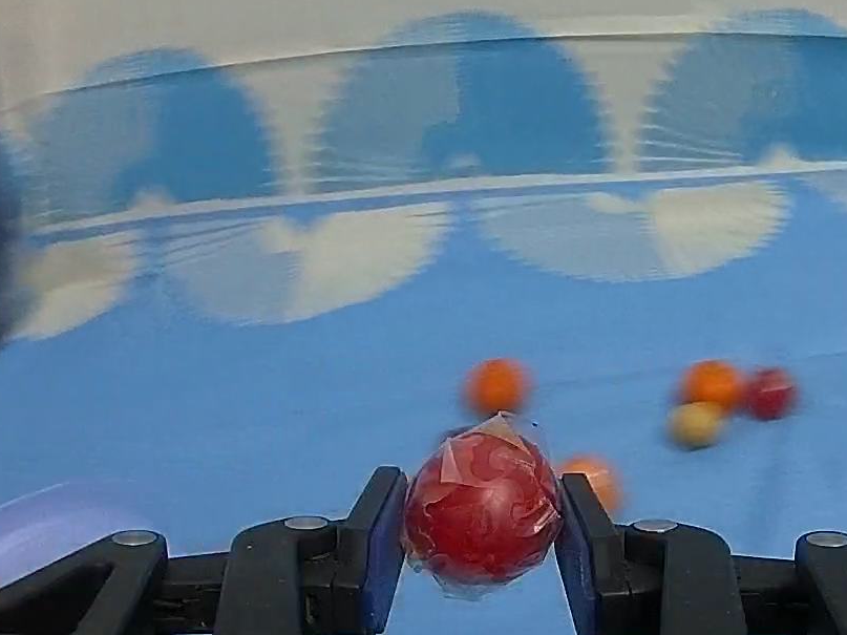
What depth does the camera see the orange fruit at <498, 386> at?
480 mm
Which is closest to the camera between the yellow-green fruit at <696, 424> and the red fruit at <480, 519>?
the red fruit
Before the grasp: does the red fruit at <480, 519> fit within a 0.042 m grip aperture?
yes
